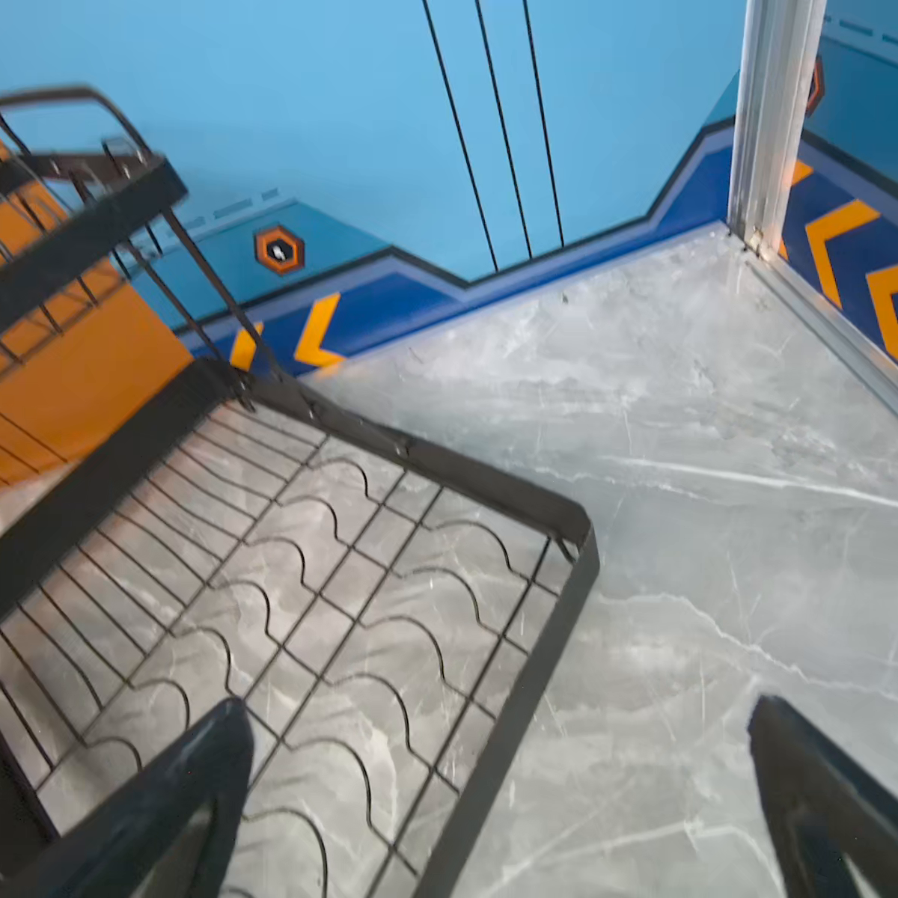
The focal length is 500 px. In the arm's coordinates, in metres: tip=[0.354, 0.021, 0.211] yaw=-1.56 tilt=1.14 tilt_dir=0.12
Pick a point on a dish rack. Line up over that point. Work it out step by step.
Dish rack: pixel (249, 646)
Where the gripper would land: (595, 810)
Gap right in the image: about -0.231 m
Gap up in the image: about 0.087 m
Image right, in the arm's axes = (cos(yaw), sin(yaw)) = (cos(-1.56), sin(-1.56)) = (0.011, -1.000)
Image up, in the arm's axes = (-sin(yaw), cos(yaw)) = (1.000, 0.011)
Move = gap right * image right + gap up * image up = -0.231 * (0.011, -1.000) + 0.087 * (1.000, 0.011) = (0.084, 0.232) m
New position = tip + move = (0.354, 0.021) + (0.084, 0.232) = (0.438, 0.253) m
Distance to move = sqrt(0.084^2 + 0.232^2) = 0.247 m
Lined up before the move (within 0.02 m)? 0.247 >= 0.02, so no
